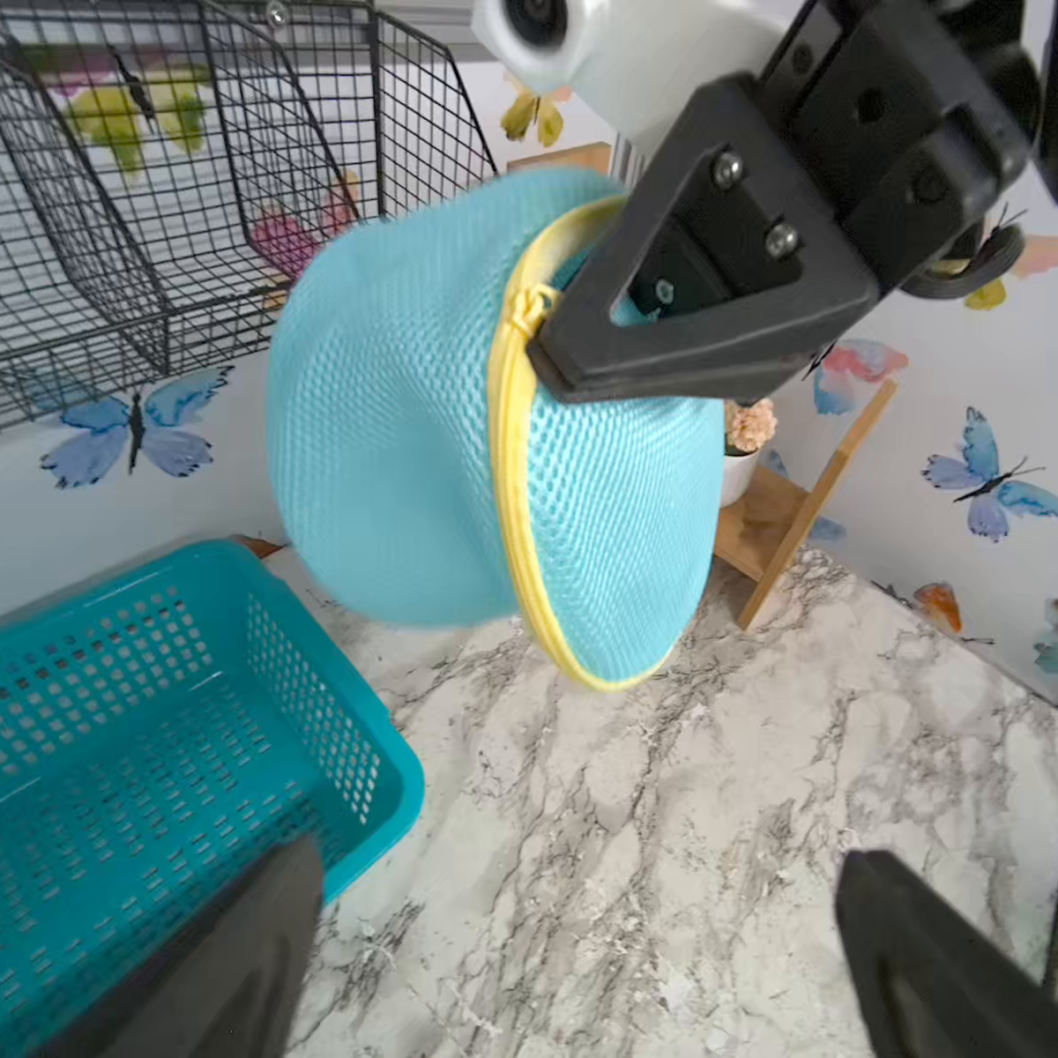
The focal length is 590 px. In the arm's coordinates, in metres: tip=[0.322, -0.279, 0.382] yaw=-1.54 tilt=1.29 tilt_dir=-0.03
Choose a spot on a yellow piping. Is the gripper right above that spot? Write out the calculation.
Yellow piping: pixel (506, 477)
Going straight down, the gripper lands: below the image
Offset right in the image ≈ -0.019 m
Offset up in the image ≈ 0.065 m
Image right, in the arm's axes = (cos(yaw), sin(yaw)) = (cos(-1.54), sin(-1.54)) = (0.031, -1.000)
Image up, in the arm's axes = (-sin(yaw), cos(yaw)) = (1.000, 0.031)
Move = offset right × image right + offset up × image up = -0.019 × (0.031, -1.000) + 0.065 × (1.000, 0.031) = (0.064, 0.021) m
Target = tip + move = (0.322, -0.279) + (0.064, 0.021) = (0.386, -0.258) m
Distance to move = √(0.064² + 0.021²) = 0.067 m
Lined up (within 0.02 m)? 0.067 ≥ 0.02, so no
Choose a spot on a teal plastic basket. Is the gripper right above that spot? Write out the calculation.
Teal plastic basket: pixel (308, 697)
Going straight down, the gripper lands: below the image
Offset right in the image ≈ -0.135 m
Offset up in the image ≈ 0.200 m
Image right, in the arm's axes = (cos(yaw), sin(yaw)) = (cos(-1.54), sin(-1.54)) = (0.031, -1.000)
Image up, in the arm's axes = (-sin(yaw), cos(yaw)) = (1.000, 0.031)
Move = offset right × image right + offset up × image up = -0.135 × (0.031, -1.000) + 0.200 × (1.000, 0.031) = (0.196, 0.141) m
Target = tip + move = (0.322, -0.279) + (0.196, 0.141) = (0.518, -0.138) m
Distance to move = √(0.196² + 0.141²) = 0.241 m
Lined up (within 0.02 m)? 0.241 ≥ 0.02, so no
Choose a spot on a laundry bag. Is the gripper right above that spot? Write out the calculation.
Laundry bag: pixel (418, 439)
Going straight down, the gripper lands: below the image
Offset right in the image ≈ -0.041 m
Offset up in the image ≈ 0.081 m
Image right, in the arm's axes = (cos(yaw), sin(yaw)) = (cos(-1.54), sin(-1.54)) = (0.031, -1.000)
Image up, in the arm's axes = (-sin(yaw), cos(yaw)) = (1.000, 0.031)
Move = offset right × image right + offset up × image up = -0.041 × (0.031, -1.000) + 0.081 × (1.000, 0.031) = (0.080, 0.044) m
Target = tip + move = (0.322, -0.279) + (0.080, 0.044) = (0.402, -0.235) m
Distance to move = √(0.080² + 0.044²) = 0.091 m
Lined up (within 0.02 m)? 0.091 ≥ 0.02, so no
